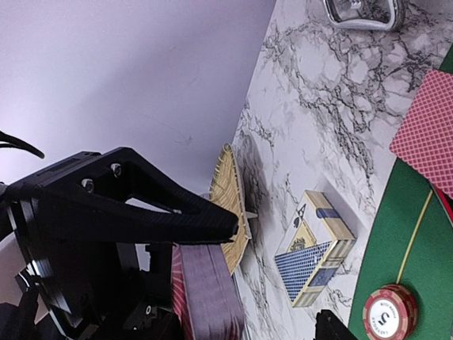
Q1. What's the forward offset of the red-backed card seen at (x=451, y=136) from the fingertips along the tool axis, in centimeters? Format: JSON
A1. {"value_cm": 5.5}

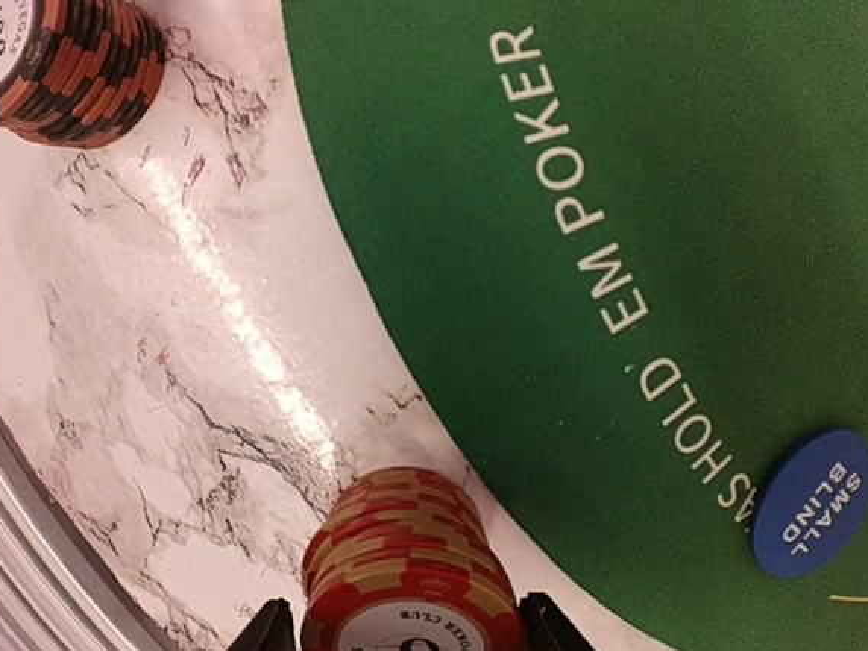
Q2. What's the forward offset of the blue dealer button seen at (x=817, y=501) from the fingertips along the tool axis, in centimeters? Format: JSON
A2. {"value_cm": 2.2}

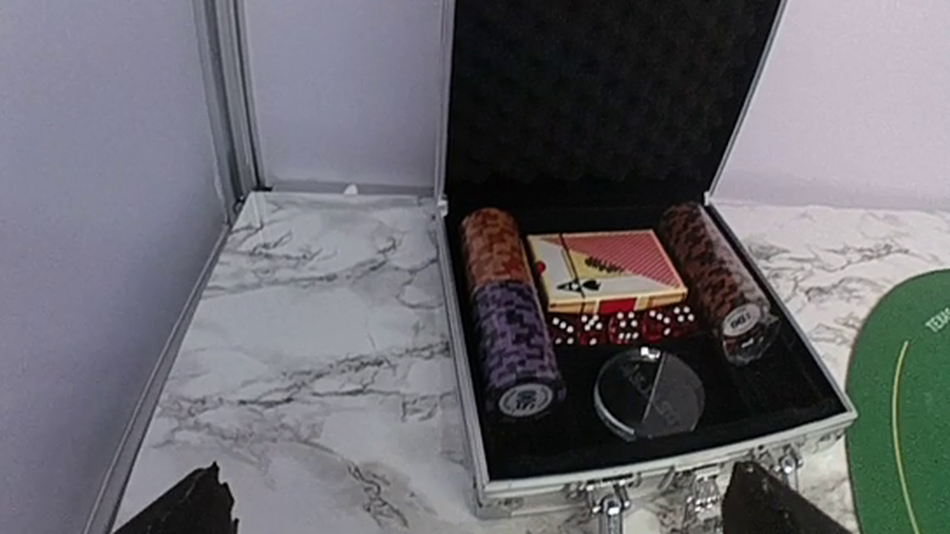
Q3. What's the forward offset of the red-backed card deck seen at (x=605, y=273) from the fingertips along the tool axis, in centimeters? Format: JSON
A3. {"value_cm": 24.6}

